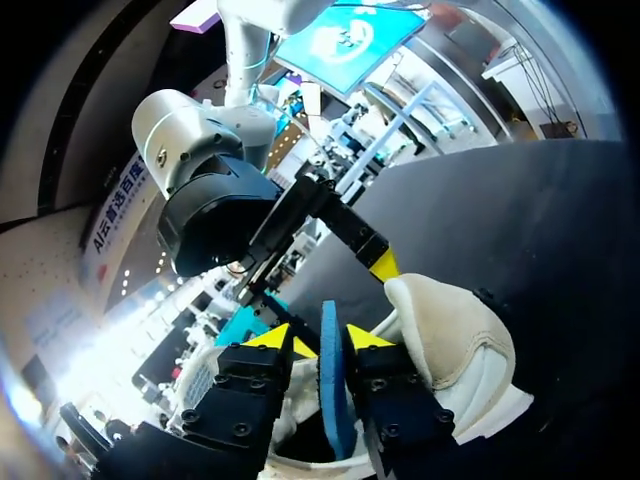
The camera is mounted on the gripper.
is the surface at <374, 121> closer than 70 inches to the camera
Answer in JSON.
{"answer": false}
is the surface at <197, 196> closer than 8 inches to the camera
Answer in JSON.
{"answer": true}
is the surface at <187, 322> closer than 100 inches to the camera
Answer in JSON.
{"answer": false}
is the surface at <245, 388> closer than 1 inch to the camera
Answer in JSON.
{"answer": false}
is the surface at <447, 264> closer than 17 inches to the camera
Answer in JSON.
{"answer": true}
